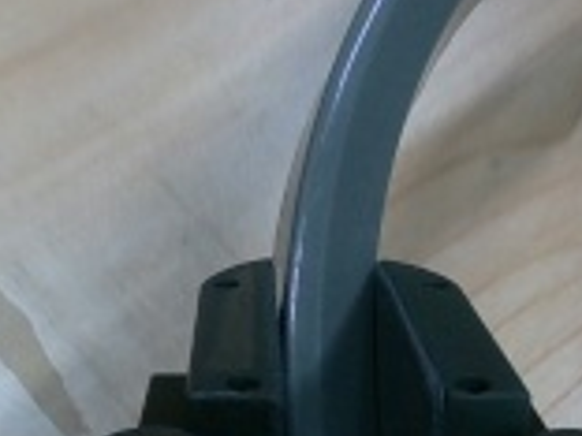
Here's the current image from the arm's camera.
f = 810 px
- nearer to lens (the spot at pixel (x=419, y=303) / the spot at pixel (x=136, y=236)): the spot at pixel (x=419, y=303)
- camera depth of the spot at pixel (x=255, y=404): 7.6 centimetres
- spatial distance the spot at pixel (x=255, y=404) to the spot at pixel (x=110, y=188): 9.9 centimetres
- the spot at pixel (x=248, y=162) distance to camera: 17.3 centimetres
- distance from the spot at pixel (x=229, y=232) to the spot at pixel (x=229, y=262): 0.7 centimetres
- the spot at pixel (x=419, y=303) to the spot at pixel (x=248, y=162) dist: 8.7 centimetres
